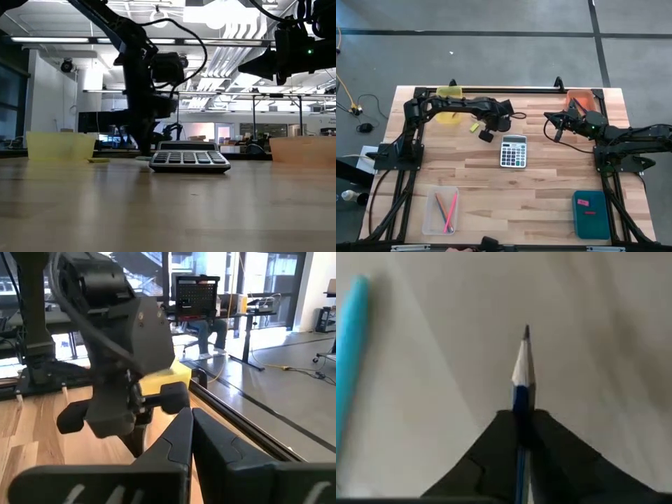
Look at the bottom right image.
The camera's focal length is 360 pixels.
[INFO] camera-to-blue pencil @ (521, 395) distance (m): 0.103
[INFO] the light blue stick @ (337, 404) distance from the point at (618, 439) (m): 0.106
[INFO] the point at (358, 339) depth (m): 0.127
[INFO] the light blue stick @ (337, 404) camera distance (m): 0.136
